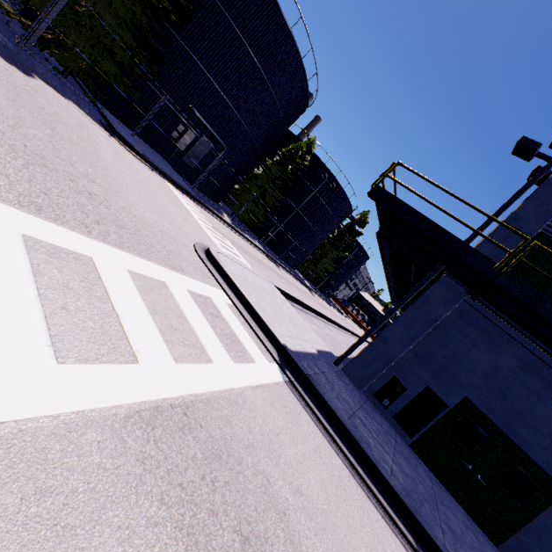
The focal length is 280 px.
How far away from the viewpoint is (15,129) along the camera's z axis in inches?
208

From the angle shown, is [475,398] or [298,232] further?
[298,232]

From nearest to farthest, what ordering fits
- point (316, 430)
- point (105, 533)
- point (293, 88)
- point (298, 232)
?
point (105, 533) → point (316, 430) → point (293, 88) → point (298, 232)

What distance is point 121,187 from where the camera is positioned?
7654mm

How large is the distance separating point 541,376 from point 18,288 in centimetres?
1185

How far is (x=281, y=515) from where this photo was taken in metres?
3.01

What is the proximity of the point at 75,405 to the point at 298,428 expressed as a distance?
3610mm

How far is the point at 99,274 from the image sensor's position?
3816 mm

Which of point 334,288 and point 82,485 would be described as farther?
point 334,288

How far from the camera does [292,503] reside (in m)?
3.28

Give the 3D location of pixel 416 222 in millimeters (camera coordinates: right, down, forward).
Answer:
(3913, -1486, 7825)

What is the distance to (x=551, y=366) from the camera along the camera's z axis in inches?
320

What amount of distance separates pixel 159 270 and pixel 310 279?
46652 mm

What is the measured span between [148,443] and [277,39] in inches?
932

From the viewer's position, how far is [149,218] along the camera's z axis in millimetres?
7474

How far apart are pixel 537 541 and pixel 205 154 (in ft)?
78.5

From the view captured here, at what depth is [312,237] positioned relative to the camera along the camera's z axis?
1541 inches

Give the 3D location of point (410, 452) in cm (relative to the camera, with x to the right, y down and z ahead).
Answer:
(414, 540, 865)

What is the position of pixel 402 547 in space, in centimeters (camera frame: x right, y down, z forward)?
(198, 425, 444)

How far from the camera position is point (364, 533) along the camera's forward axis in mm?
3938

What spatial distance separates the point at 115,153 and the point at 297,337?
367 inches

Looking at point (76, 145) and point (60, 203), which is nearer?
point (60, 203)

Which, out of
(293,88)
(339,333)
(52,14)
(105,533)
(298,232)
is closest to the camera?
(105,533)
